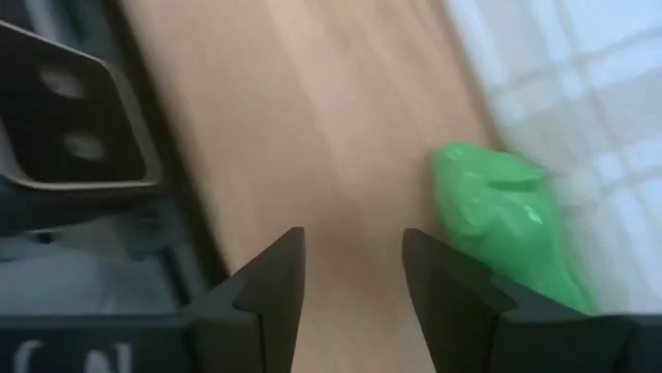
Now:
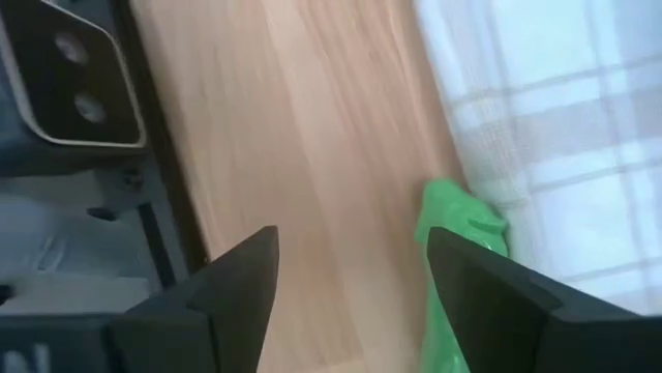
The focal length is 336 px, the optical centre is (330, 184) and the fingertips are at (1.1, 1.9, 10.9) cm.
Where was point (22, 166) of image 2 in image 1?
[17, 221]
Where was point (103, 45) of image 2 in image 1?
[98, 75]
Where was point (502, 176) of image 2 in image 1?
[559, 175]
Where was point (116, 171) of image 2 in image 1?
[130, 216]
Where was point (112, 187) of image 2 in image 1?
[133, 236]
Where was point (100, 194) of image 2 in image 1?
[121, 248]
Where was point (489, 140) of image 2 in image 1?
[542, 131]
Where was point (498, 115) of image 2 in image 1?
[546, 100]
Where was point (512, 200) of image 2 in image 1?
[573, 204]
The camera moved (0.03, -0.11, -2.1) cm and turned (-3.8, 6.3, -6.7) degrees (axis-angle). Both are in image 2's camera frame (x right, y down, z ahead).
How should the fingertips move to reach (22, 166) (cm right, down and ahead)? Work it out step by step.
Same point in image 1: (17, 221)
Lens distortion: small
Corrected for the turn = (17, 221) rotated by (3.8, -6.3, 6.7) degrees = (-61, 158)
Shift in x = -61 - 22 = -83 px
Pixels from centre = -61 - 330 = -391 px
Depth = (focal length × move right - pixels from centre × move ahead) / shift = (336 × 0.03 - (-391) × (-2.1)) / (-83) = (10.08 - 821.1) / (-83) = -811.02 / (-83) = 9.8 cm
Right of the camera = (x - centre x) × depth / focal length = (22 - 330) × 9.8 / 336 = -9.0 cm
Down from the camera = (y - centre y) × depth / focal length = (166 - 184) × 9.8 / 336 = -0.5 cm
From the fingertips = (right, down, depth) - fingertips = (-9.0, -0.5, 9.8) - (1.1, 1.9, 10.9) = (-10.1, -2.4, -1.1) cm
Between the fingers? no
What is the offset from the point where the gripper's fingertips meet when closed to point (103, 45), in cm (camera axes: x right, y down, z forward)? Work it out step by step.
Same point in image 1: (98, 75)
Lens distortion: small
Corrected for the turn = (98, 75) rotated by (3.8, -6.3, 6.7) degrees = (49, 7)
Shift in x = 49 - 103 = -54 px
Pixels from centre = 49 - 330 = -281 px
Depth = (focal length × move right - pixels from centre × move ahead) / shift = (336 × 0.03 - (-281) × (-2.1)) / (-54) = (10.08 - 590.1) / (-54) = -580.02 / (-54) = 10.7 cm
Right of the camera = (x - centre x) × depth / focal length = (103 - 330) × 10.7 / 336 = -7.2 cm
Down from the camera = (y - centre y) × depth / focal length = (45 - 184) × 10.7 / 336 = -4.4 cm
From the fingertips = (right, down, depth) - fingertips = (-7.2, -4.4, 10.7) - (1.1, 1.9, 10.9) = (-8.3, -6.3, -0.2) cm
Between the fingers? no
